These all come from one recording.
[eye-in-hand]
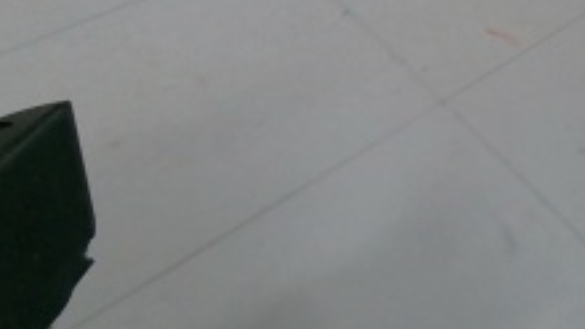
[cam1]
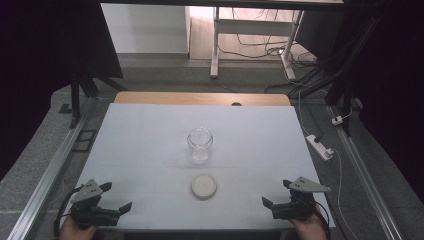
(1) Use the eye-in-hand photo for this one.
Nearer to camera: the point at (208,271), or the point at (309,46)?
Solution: The point at (208,271).
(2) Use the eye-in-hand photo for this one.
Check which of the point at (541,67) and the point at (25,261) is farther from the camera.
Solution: My answer is the point at (541,67).
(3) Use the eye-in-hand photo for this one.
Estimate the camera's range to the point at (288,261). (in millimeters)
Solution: The depth is 154 mm.
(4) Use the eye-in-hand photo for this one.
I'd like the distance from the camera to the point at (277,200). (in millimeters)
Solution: 165 mm from the camera.
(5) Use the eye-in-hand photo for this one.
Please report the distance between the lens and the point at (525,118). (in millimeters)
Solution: The depth is 186 mm.
